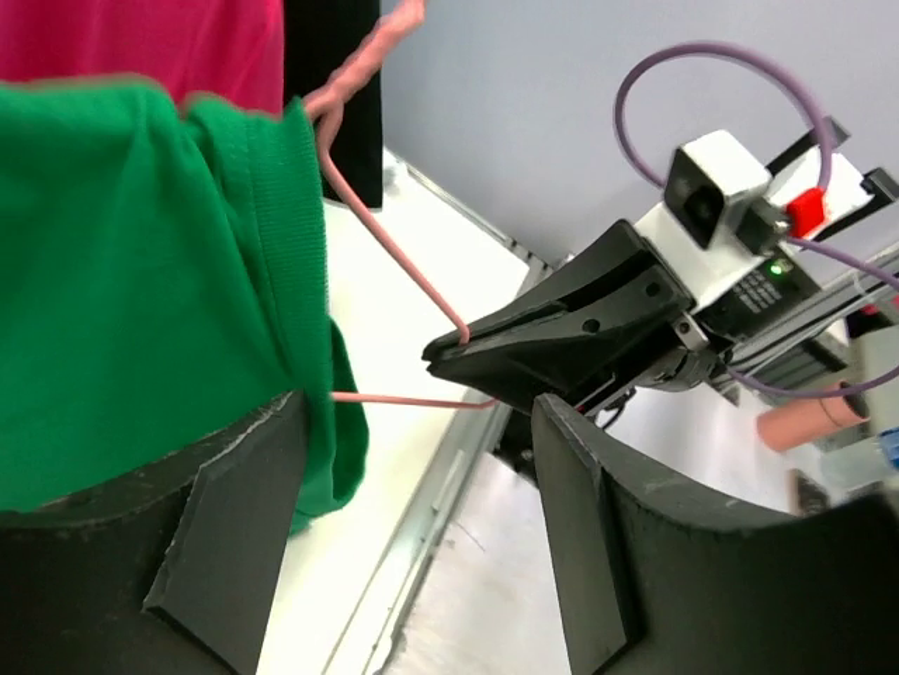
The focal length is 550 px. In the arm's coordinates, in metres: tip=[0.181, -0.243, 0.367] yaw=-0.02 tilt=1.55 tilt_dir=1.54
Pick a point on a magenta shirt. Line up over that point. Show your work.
Magenta shirt: pixel (219, 48)
Where the gripper would land: (213, 630)
Error right in the picture ≈ -0.103 m
Error up in the picture ≈ 0.255 m
Picture right, in the arm's axes = (cos(yaw), sin(yaw)) = (cos(-0.02), sin(-0.02)) = (1.000, -0.020)
Picture up, in the arm's axes = (-sin(yaw), cos(yaw)) = (0.020, 1.000)
Move = error right × picture right + error up × picture up = -0.103 × (1.000, -0.020) + 0.255 × (0.020, 1.000) = (-0.098, 0.257) m
New position = tip + move = (0.181, -0.243) + (-0.098, 0.257) = (0.083, 0.014) m
Length of the move = √((-0.098)² + 0.257²) = 0.275 m
Already lined up (within 0.02 m)? 0.275 ≥ 0.02, so no
